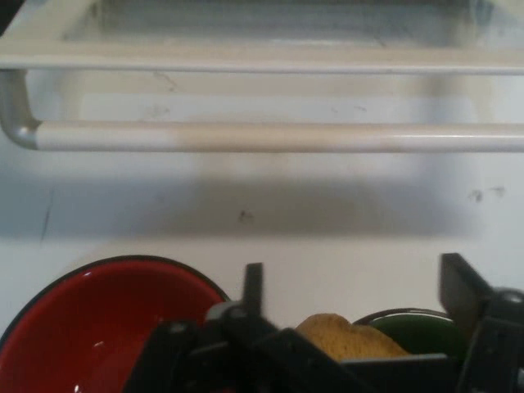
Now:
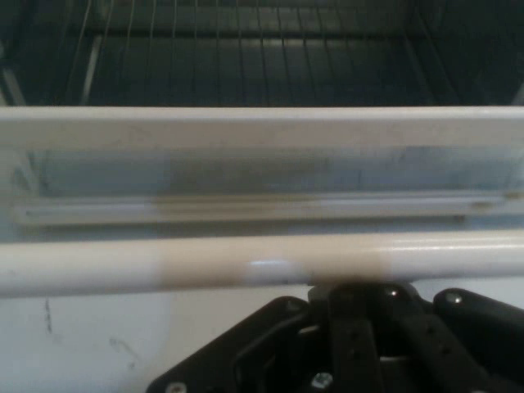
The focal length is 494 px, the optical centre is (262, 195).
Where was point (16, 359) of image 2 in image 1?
[82, 79]
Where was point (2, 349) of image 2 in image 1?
[71, 72]
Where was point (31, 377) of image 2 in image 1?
[95, 91]
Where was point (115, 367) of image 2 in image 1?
[159, 89]
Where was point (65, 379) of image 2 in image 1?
[121, 94]
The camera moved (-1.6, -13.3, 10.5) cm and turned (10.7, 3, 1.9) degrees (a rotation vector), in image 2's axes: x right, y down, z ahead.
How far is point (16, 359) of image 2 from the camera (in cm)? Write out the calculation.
Match in image 1: (82, 79)
Lens distortion: small
With the camera's turn undone = (82, 79) rotated by (-10.7, -3, -1.9) degrees = (55, 178)
Disparity in y = 178 - 359 = -181 px
Pixels from centre = 178 - 195 = -17 px
Depth = (focal length * move down - pixels from centre * move ahead) / disparity = (494 * (-13.3) - (-17) * 10.5) / (-181) = (-6570.2 - (-178.5)) / (-181) = -6391.7 / (-181) = 35.3 cm
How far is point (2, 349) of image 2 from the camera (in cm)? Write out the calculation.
Match in image 1: (71, 72)
Lens distortion: small
With the camera's turn undone = (71, 72) rotated by (-10.7, -3, -1.9) degrees = (44, 172)
Disparity in y = 172 - 349 = -177 px
Pixels from centre = 172 - 195 = -23 px
Depth = (focal length * move down - pixels from centre * move ahead) / disparity = (494 * (-13.3) - (-23) * 10.5) / (-177) = (-6570.2 - (-241.5)) / (-177) = -6328.7 / (-177) = 35.8 cm
